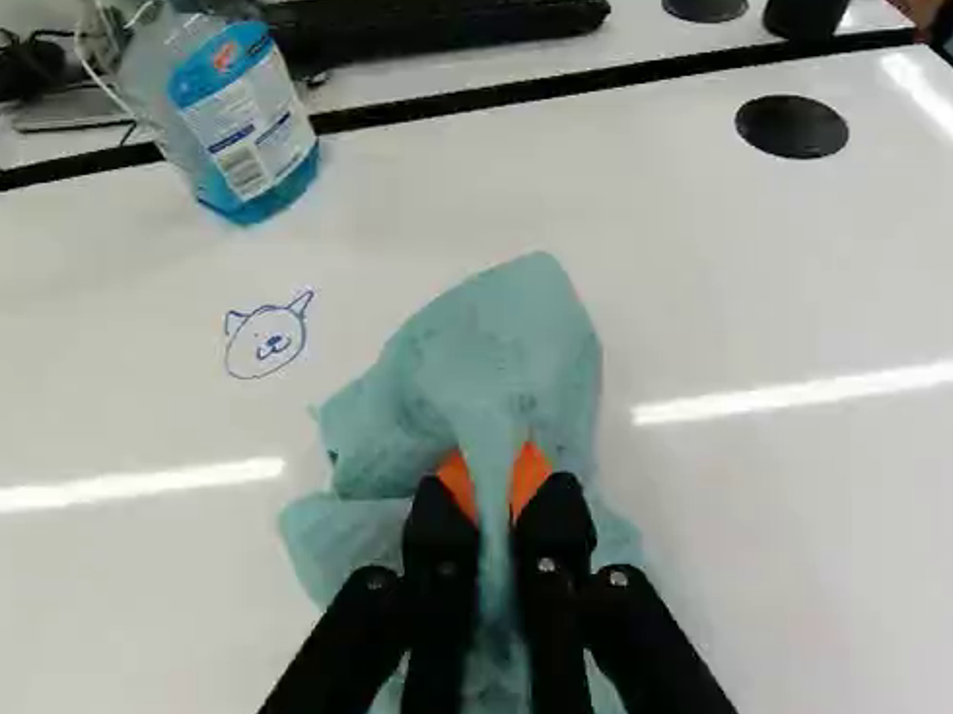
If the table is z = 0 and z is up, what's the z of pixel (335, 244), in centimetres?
0
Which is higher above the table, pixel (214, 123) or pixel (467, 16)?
pixel (214, 123)
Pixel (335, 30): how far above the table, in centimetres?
3
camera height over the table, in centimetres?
25
